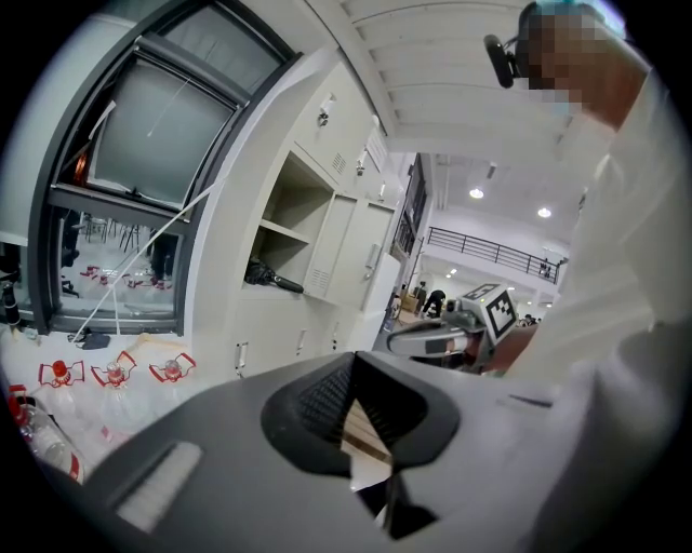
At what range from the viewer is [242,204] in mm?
409

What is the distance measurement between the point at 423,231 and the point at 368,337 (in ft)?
14.77

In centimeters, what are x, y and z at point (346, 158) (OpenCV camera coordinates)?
(-0.2, -48.0, 58.2)

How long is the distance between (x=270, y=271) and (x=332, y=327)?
51.2 centimetres

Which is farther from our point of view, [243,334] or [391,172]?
[391,172]

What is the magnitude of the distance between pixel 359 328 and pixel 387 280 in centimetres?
46.2

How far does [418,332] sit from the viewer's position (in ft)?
0.67

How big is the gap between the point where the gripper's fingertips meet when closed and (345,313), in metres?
0.89

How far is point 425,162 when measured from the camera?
3.55m

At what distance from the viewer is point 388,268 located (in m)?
1.27

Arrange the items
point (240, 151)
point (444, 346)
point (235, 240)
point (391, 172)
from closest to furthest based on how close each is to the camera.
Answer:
point (444, 346)
point (235, 240)
point (240, 151)
point (391, 172)

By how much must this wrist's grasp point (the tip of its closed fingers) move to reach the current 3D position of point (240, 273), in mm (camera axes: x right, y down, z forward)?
(-292, -58, 282)

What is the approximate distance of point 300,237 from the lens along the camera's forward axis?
23.73 inches

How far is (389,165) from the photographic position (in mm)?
891

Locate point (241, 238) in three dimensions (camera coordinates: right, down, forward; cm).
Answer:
(-27.5, -9.8, 38.0)

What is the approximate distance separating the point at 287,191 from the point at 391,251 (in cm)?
208.6

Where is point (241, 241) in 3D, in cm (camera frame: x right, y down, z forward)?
(-27.2, -8.9, 37.7)

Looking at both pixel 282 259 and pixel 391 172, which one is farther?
pixel 391 172

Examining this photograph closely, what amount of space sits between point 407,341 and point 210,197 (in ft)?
3.54

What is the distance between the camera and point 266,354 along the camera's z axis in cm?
54.5

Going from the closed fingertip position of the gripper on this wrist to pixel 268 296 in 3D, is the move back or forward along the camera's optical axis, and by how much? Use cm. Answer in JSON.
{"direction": "forward", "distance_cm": 38.5}

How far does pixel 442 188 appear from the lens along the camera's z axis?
441.9cm

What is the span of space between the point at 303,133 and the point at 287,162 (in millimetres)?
107

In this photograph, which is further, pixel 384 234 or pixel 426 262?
pixel 426 262

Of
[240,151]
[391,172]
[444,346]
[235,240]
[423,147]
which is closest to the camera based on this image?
[444,346]

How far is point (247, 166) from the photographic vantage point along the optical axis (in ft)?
1.50

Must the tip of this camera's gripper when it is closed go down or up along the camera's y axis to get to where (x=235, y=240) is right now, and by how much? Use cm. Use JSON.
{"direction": "up", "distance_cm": 15.2}
